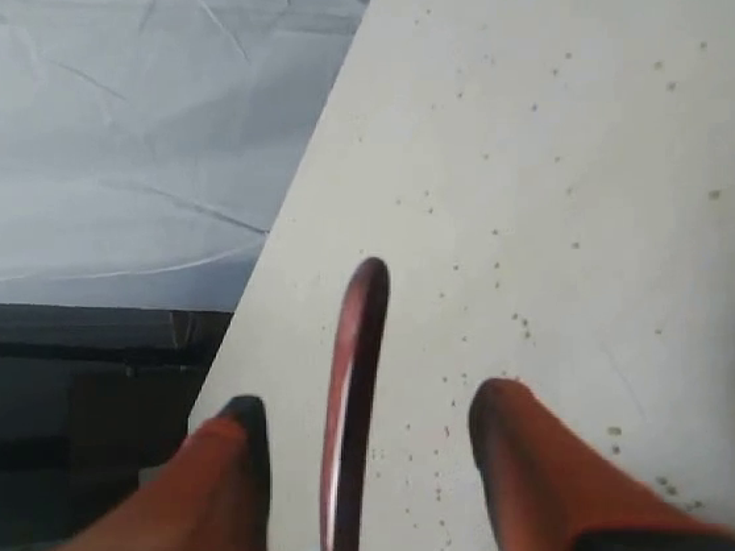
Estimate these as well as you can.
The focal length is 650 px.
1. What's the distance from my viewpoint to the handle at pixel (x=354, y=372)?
The handle at pixel (x=354, y=372) appears at a camera distance of 3.8 inches.
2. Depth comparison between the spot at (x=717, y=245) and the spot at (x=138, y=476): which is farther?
Out of the spot at (x=717, y=245) and the spot at (x=138, y=476), the one further from the camera is the spot at (x=138, y=476).
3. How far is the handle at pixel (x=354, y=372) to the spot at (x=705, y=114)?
The distance from the handle at pixel (x=354, y=372) to the spot at (x=705, y=114) is 3.4 inches.
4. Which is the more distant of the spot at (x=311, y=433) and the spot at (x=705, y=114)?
Out of the spot at (x=311, y=433) and the spot at (x=705, y=114), the one further from the camera is the spot at (x=311, y=433).
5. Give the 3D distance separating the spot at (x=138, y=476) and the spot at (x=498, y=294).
Straight-line distance, the spot at (x=138, y=476) to the spot at (x=498, y=294): 62.3 inches.
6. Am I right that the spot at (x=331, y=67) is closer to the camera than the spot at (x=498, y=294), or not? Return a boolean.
False
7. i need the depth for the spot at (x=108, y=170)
The distance between the camera and the spot at (x=108, y=170) comes out to 23.2 inches.
